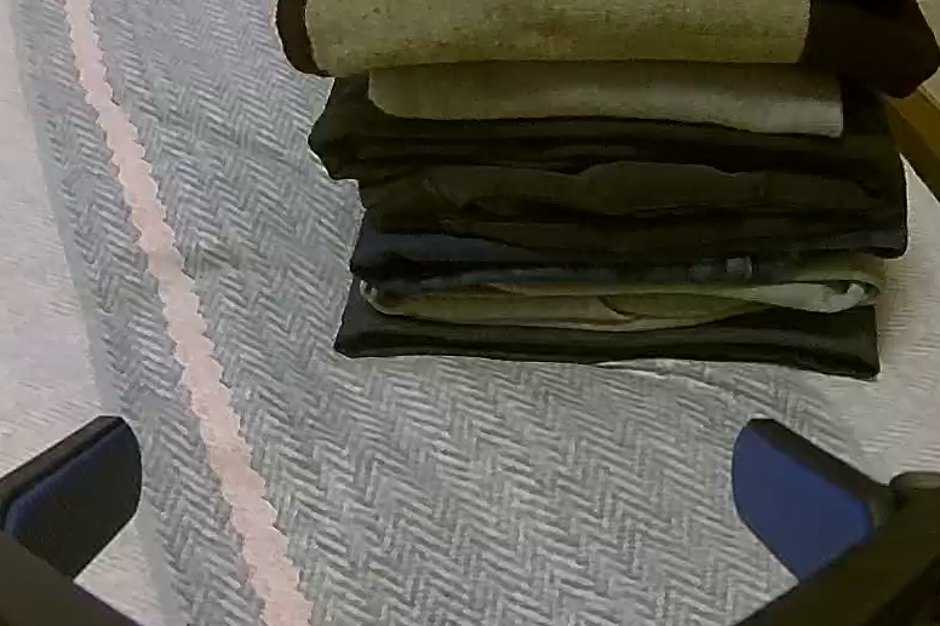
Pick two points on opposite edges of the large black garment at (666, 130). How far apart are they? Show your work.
Actual size ≈ 27.8 cm
Opposite edges: (311, 130), (889, 131)
Size in the image = √((889 − 311)² + (131 − 130)²) = 578 px
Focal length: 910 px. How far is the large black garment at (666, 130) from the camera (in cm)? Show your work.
Depth = focal length × actual size / size in the image = 910 × 27.8 / 578 = 43.8 cm
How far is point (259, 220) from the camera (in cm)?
55.7
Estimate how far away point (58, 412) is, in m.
0.471
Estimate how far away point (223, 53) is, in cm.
64.3
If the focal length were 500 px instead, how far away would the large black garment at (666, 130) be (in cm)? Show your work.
Depth = focal length × actual size / size in the image = 500 × 27.8 / 578 = 24.0 cm
